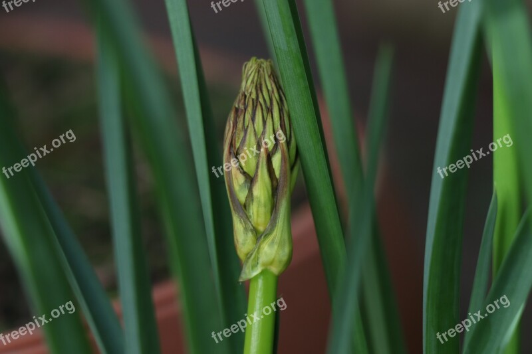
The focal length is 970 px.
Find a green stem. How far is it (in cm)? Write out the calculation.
Location: (255, 308)
Endpoints: (257, 353), (265, 270)
Size in the image = √((265 − 257)² + (353 − 270)²) = 83 px
Real size ≈ 2.0 cm
Distance = focal length × real size ÷ size in the image = 970 × 2.0 ÷ 83 = 23.4 cm
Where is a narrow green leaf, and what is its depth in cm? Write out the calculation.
Location: (483, 263)
Endpoints: (466, 345), (494, 188)
Size in the image = √((494 − 466)² + (345 − 188)²) = 159 px
Real size ≈ 4.5 cm
Distance = focal length × real size ÷ size in the image = 970 × 4.5 ÷ 159 = 27.5 cm
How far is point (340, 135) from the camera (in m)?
0.264
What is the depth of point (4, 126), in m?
0.175
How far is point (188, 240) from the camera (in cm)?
17.5
